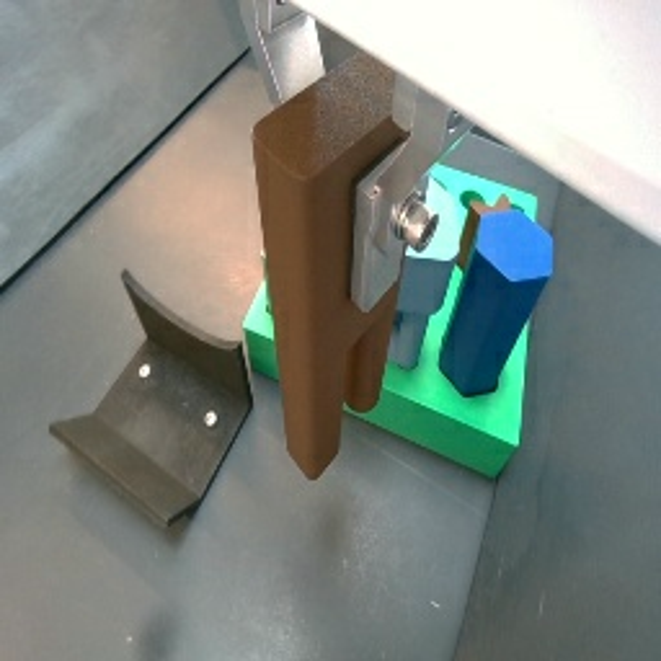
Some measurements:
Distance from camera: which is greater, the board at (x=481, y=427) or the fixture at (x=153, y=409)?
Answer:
fixture
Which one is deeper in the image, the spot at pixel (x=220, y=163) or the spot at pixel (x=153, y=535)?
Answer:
spot at pixel (x=220, y=163)
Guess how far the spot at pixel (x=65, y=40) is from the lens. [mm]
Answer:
480
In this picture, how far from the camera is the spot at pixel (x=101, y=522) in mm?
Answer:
319
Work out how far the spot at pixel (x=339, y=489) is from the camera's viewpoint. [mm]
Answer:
333
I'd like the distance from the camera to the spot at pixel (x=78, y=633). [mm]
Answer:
284
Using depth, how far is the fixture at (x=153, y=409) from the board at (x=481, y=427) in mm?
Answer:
276
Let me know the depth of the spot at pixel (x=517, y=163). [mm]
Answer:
528
